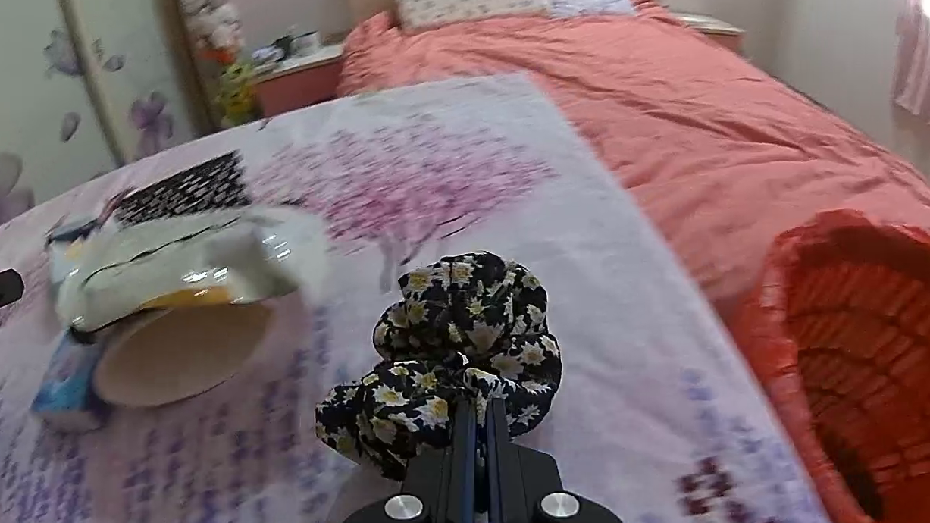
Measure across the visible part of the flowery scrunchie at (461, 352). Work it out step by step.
True size: about 8.1 cm
Edges: (388, 478), (524, 266)
Size in the image = sqrt((524 - 388)^2 + (478 - 266)^2) = 252 px
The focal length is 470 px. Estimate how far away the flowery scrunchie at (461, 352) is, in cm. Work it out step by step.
Distance from the camera = focal length * true size / size in the image = 470 * 8.1 / 252 = 15.1 cm
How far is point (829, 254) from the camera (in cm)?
25.5
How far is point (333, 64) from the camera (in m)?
1.69
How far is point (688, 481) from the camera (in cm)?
13.9
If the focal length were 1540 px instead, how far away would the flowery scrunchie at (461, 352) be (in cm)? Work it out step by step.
Distance from the camera = focal length * true size / size in the image = 1540 * 8.1 / 252 = 49.5 cm
